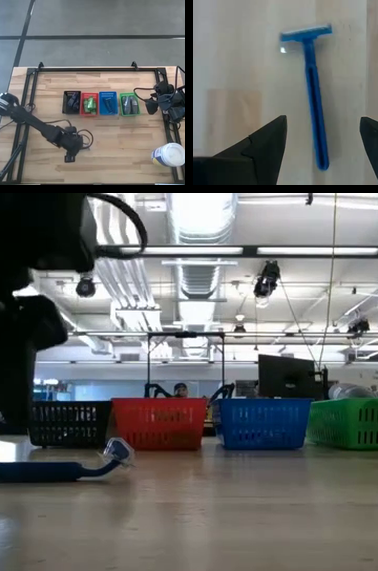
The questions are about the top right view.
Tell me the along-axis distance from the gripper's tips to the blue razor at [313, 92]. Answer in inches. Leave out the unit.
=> 1.4
